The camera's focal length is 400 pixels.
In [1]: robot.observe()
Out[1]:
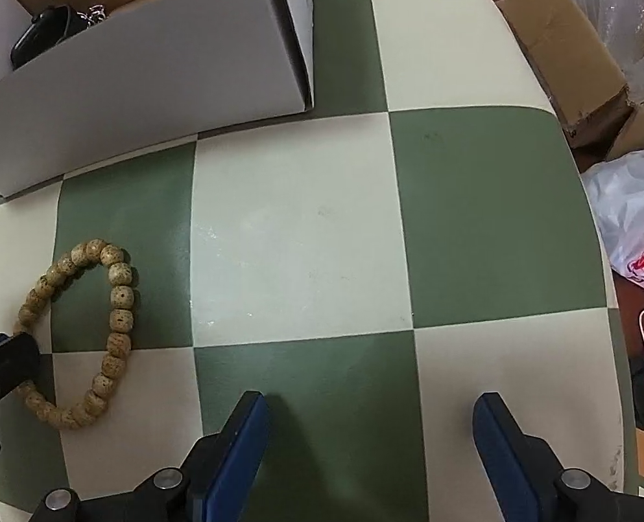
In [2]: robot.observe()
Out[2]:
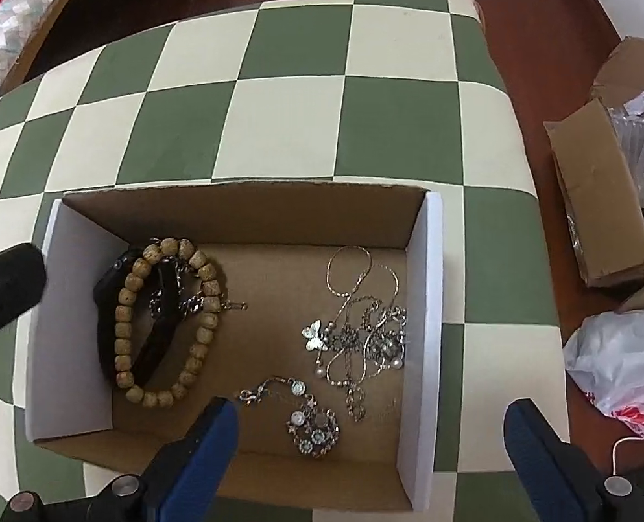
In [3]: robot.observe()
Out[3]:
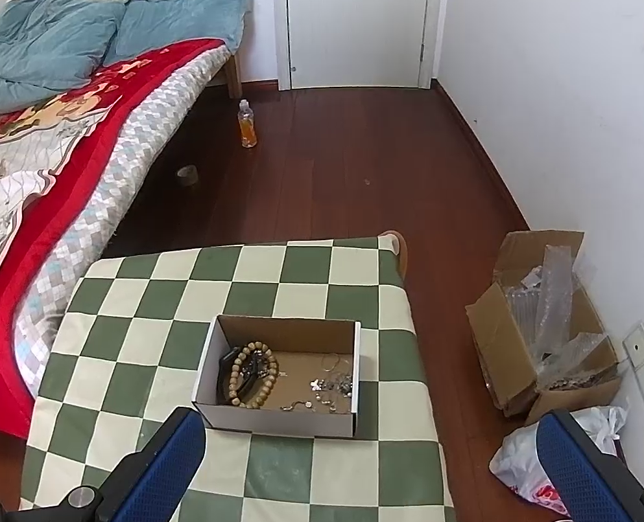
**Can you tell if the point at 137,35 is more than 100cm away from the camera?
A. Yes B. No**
A. Yes

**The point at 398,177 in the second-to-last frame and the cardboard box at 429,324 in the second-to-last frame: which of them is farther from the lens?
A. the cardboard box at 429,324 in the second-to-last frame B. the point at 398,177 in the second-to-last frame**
B. the point at 398,177 in the second-to-last frame

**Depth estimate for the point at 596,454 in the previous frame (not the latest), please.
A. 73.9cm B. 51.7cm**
B. 51.7cm

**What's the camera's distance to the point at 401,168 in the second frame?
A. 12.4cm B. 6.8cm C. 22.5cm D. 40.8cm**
C. 22.5cm

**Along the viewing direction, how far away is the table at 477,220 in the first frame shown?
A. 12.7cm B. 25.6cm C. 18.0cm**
A. 12.7cm

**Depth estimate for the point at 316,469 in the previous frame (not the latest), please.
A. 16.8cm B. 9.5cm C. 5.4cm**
A. 16.8cm

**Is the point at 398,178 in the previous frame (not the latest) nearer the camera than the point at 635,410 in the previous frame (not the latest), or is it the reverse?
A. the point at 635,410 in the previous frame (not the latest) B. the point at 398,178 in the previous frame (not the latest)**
B. the point at 398,178 in the previous frame (not the latest)

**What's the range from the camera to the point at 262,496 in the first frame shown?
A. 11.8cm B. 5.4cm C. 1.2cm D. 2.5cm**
A. 11.8cm

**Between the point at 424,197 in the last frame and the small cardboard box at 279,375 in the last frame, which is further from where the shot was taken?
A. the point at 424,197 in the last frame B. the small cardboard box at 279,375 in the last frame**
A. the point at 424,197 in the last frame

